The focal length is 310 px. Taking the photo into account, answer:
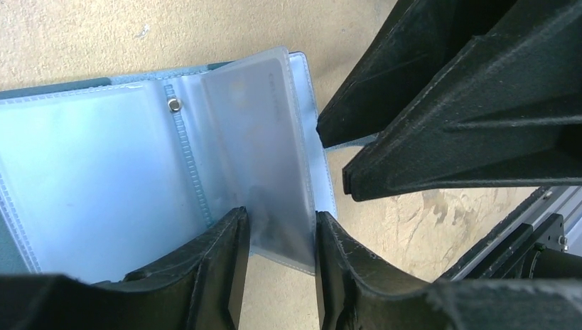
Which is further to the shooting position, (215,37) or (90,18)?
(215,37)

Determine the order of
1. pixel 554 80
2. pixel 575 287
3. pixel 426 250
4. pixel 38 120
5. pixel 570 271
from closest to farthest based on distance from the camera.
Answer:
pixel 575 287, pixel 554 80, pixel 38 120, pixel 426 250, pixel 570 271

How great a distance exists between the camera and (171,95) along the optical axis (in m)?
0.140

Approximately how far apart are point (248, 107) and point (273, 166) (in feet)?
0.087

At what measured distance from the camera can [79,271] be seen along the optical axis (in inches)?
4.82

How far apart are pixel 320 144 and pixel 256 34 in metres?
0.069

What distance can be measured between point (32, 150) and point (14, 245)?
0.035 m

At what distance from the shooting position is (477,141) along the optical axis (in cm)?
9.5

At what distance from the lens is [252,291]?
0.177 metres

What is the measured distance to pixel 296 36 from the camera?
177 millimetres

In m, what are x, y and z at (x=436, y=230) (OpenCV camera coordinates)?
(0.131, 0.059, 0.273)

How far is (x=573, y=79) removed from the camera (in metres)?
0.087

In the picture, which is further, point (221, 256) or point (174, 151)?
point (174, 151)

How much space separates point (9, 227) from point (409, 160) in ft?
0.464

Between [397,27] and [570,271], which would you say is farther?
[570,271]

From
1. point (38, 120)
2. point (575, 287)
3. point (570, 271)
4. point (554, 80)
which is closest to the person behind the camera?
point (575, 287)

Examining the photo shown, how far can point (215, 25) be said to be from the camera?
152 mm

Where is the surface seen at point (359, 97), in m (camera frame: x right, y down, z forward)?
(0.029, -0.029, 0.130)

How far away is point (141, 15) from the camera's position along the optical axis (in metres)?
0.134

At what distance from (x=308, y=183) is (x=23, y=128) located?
105 mm

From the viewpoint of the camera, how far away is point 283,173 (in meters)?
0.125

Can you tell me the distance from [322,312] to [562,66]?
0.101 metres

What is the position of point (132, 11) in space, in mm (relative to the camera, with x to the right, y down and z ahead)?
(-68, -66, 132)
